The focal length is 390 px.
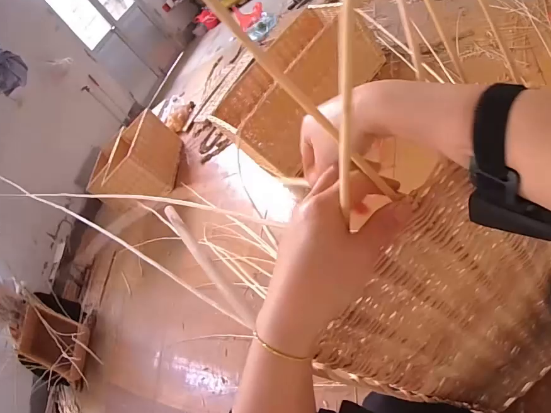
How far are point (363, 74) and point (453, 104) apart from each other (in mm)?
1691

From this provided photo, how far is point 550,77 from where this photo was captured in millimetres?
1074

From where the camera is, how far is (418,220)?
0.30m

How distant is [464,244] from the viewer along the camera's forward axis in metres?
0.33

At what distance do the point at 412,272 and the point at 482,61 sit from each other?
4.375 feet

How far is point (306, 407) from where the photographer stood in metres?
0.27

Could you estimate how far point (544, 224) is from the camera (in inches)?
8.45

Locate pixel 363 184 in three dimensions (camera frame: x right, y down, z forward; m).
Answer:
(0.065, -0.016, 0.277)

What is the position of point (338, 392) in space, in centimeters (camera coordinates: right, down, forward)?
(15.4, 57.4, 109.1)

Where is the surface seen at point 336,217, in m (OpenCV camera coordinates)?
(0.041, 0.008, 0.260)

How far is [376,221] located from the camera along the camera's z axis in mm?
268

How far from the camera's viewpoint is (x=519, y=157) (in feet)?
0.60

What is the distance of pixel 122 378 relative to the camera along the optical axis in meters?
2.10

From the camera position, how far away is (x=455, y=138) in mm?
209
